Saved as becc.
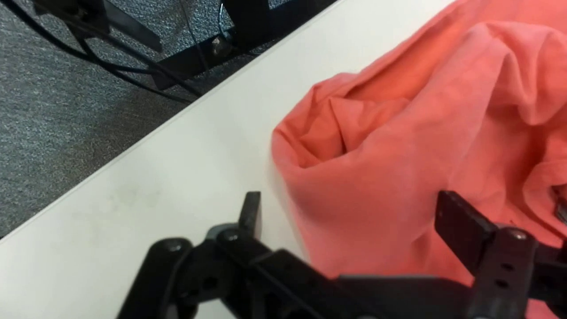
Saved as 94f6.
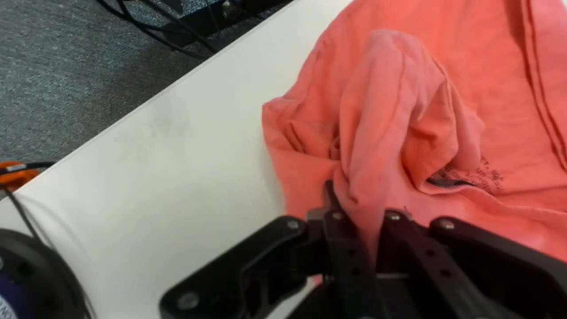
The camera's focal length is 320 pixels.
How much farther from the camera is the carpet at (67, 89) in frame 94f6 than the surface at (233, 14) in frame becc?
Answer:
35.2 centimetres
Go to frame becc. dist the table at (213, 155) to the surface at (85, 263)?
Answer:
12.0 centimetres
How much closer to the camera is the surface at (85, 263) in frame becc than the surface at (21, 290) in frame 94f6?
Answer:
8.1 centimetres
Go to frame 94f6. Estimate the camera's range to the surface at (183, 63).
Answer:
103.9 centimetres
